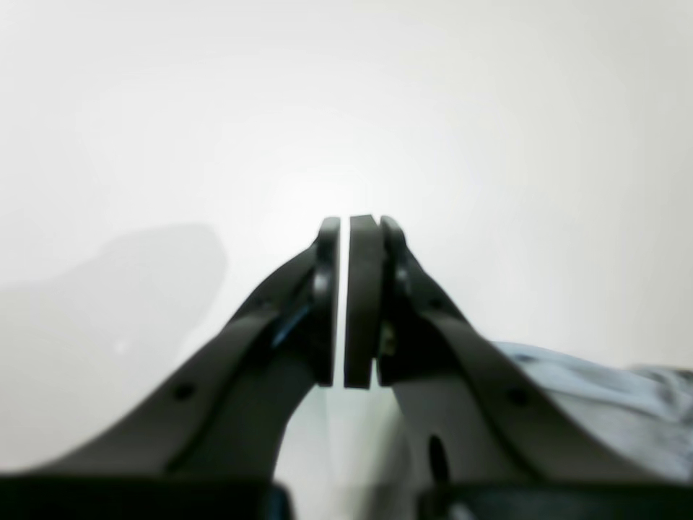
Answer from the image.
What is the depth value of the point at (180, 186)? about 166 mm
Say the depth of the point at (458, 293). about 228 mm
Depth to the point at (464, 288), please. about 230 mm
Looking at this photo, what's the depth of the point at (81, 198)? about 151 mm
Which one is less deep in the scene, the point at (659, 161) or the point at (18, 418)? the point at (18, 418)
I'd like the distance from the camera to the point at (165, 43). about 164 mm
